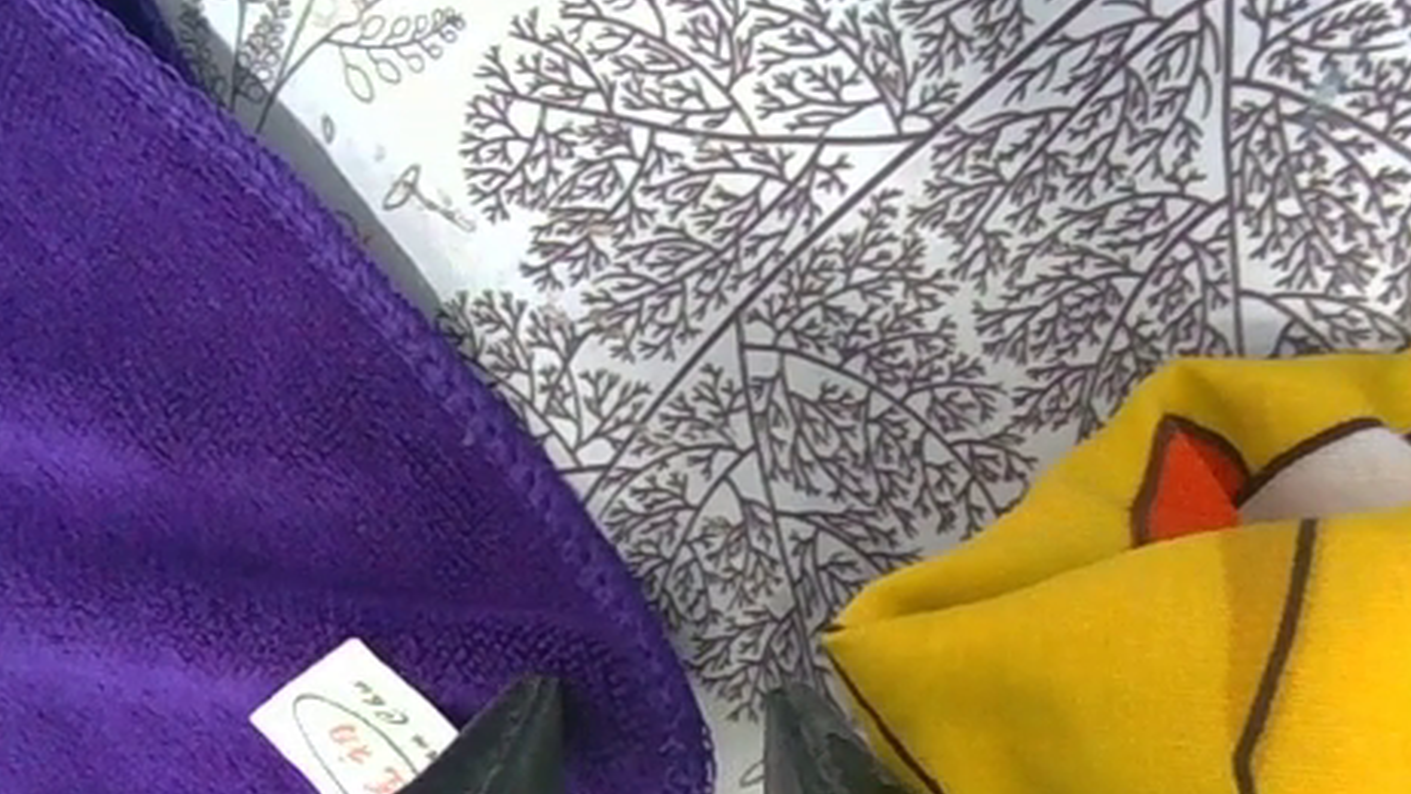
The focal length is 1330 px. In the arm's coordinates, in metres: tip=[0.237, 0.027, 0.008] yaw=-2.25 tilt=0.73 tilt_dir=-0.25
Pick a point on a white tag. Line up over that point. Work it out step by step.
White tag: at (346, 719)
Where the gripper would land: (671, 697)
Gap right in the image ~ -0.041 m
Gap up in the image ~ -0.006 m
Image right, in the arm's axes = (cos(yaw), sin(yaw)) = (cos(-2.25), sin(-2.25)) = (-0.628, -0.778)
Image up, in the arm's axes = (-sin(yaw), cos(yaw)) = (0.778, -0.628)
Move = gap right * image right + gap up * image up = -0.041 * (-0.628, -0.778) + (-0.006) * (0.778, -0.628) = (0.021, 0.036) m
New position = tip + move = (0.237, 0.027) + (0.021, 0.036) = (0.258, 0.063) m
Distance to move = sqrt(0.021**2 + 0.036**2) = 0.042 m
Lined up to begin with (within 0.02 m)? 0.042 >= 0.02, so no
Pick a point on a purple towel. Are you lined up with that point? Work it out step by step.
Purple towel: at (50, 453)
Where the gripper would land: (671, 697)
Gap right in the image ~ -0.081 m
Gap up in the image ~ 0.025 m
Image right, in the arm's axes = (cos(yaw), sin(yaw)) = (cos(-2.25), sin(-2.25)) = (-0.628, -0.778)
Image up, in the arm's axes = (-sin(yaw), cos(yaw)) = (0.778, -0.628)
Move = gap right * image right + gap up * image up = -0.081 * (-0.628, -0.778) + 0.025 * (0.778, -0.628) = (0.070, 0.047) m
New position = tip + move = (0.237, 0.027) + (0.070, 0.047) = (0.307, 0.074) m
Distance to move = sqrt(0.070**2 + 0.047**2) = 0.084 m
Lined up (within 0.02 m)? 0.084 >= 0.02, so no
